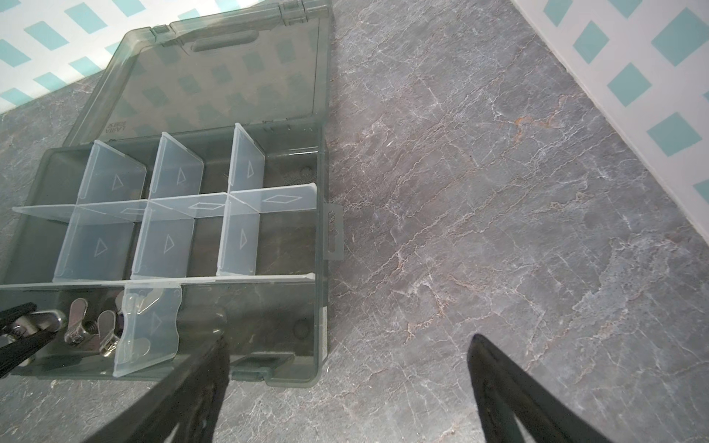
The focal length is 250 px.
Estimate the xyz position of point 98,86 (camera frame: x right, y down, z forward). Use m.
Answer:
(-0.315, -0.147, 0.312)

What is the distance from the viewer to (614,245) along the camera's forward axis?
20.3 centimetres

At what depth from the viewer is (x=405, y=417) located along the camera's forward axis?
19.0 cm

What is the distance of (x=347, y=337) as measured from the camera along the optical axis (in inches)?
8.35

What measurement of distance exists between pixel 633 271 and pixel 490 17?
0.278 meters

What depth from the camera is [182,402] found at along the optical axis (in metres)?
0.070

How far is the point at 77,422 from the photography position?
225 millimetres

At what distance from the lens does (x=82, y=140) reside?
0.929ft

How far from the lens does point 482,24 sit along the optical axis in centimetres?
28.7

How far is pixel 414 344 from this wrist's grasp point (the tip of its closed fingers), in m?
0.133

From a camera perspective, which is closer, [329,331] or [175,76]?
[329,331]

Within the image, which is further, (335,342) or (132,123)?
(132,123)

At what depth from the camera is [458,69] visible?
0.897 ft

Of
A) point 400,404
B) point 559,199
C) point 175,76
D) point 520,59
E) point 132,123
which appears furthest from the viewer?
point 175,76

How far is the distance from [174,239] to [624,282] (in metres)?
0.384

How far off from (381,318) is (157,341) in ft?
0.616

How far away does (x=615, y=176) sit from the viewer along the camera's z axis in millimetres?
219

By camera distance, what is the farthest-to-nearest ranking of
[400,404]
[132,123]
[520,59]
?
[132,123]
[520,59]
[400,404]

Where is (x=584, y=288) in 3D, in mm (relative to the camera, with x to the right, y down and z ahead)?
(189, 58, 198)

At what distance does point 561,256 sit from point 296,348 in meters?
0.234

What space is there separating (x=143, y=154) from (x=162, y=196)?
8.6cm

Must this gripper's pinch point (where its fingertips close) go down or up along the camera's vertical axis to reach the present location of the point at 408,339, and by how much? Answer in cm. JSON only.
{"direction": "down", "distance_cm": 4.8}

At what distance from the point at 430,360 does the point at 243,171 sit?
0.218m

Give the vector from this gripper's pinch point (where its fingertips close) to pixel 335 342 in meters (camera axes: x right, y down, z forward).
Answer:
(-0.010, 0.055, 0.118)

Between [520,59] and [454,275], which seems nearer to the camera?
[454,275]

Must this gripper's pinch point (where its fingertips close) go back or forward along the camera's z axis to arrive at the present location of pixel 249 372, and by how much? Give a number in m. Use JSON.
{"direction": "forward", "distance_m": 0.076}

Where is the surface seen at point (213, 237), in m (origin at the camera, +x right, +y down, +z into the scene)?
(-0.137, 0.025, 0.255)
